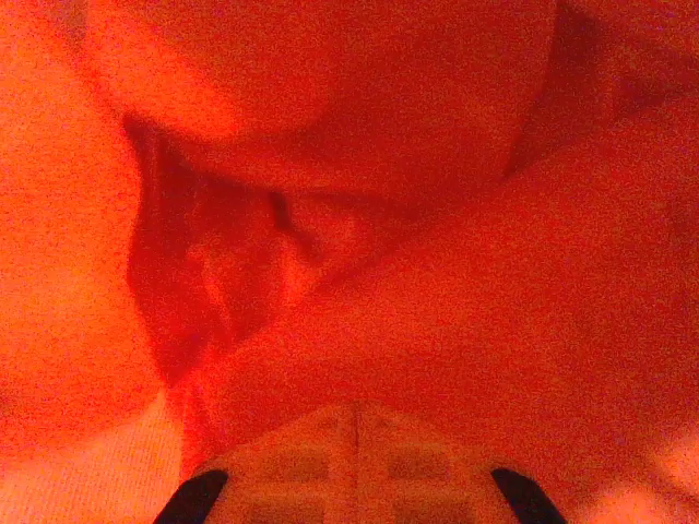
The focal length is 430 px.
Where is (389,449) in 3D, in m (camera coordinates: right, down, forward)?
(0.006, 0.030, 0.071)

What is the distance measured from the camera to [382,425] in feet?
0.260

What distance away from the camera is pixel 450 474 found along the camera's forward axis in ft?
0.219

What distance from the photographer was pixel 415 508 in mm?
58

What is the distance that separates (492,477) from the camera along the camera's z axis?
0.061 m

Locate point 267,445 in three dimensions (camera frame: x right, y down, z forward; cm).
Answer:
(-1.4, 3.0, 7.1)

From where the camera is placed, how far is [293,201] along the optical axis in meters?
0.132

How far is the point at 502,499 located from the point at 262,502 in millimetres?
32

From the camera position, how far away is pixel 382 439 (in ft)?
0.239

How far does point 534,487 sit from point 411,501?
17mm

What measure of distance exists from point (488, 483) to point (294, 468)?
0.032 metres

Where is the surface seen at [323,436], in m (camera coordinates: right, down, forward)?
(-0.005, 0.030, 0.075)

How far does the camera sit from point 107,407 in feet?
0.391

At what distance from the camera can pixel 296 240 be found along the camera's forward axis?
13.2 cm

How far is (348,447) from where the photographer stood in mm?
70
